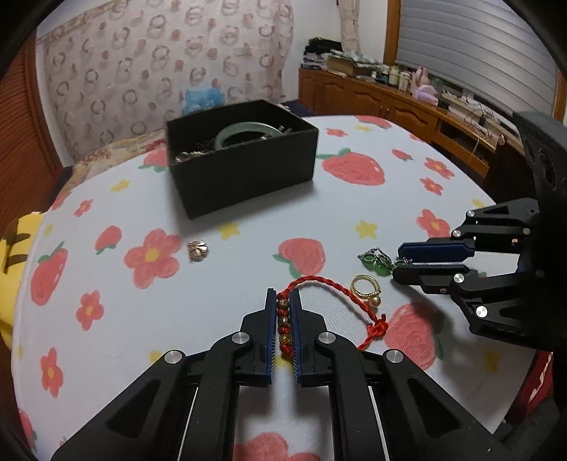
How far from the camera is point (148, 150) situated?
912 mm

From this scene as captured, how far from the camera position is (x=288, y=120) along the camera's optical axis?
20.6 cm

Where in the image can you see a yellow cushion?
(13, 255)

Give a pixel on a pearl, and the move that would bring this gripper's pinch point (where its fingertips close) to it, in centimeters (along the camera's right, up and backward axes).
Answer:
[366,289], offset (5.7, 0.2, -0.8)

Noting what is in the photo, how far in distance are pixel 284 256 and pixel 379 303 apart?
0.074m

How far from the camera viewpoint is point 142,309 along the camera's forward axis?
124 millimetres

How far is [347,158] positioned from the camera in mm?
251

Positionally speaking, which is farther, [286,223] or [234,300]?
[286,223]

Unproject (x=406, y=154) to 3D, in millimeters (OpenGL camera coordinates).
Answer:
(192, 135, -279)

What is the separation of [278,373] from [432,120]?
54.40 inches

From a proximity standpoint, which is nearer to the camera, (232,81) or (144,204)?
(144,204)

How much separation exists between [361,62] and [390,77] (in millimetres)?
294

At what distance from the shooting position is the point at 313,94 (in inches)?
69.00

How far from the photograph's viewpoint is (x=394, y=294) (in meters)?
0.136

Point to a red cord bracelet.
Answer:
(285, 326)

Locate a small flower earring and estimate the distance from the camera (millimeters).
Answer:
(198, 250), 155 millimeters

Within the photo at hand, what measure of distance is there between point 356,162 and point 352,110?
155.6 centimetres

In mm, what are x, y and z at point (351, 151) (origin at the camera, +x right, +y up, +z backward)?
(92, 120, -265)

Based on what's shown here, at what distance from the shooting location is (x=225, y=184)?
17.0cm

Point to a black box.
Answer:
(245, 159)

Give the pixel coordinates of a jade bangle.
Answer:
(245, 129)

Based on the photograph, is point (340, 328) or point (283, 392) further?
point (340, 328)

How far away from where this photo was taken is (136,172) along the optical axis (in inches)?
9.30
